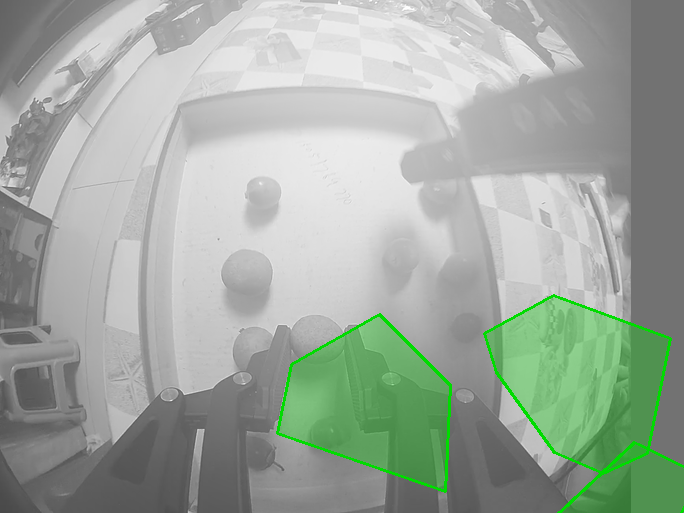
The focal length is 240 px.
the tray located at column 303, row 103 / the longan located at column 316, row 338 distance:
165 mm
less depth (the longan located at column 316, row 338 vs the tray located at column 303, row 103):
The longan
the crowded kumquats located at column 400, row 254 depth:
136 mm
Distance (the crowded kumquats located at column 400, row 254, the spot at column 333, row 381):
85 mm
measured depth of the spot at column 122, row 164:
764 mm
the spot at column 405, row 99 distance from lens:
151 mm
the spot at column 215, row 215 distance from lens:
150 mm
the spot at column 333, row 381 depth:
135 mm
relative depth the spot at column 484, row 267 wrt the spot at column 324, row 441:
21 mm
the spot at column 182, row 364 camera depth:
130 mm
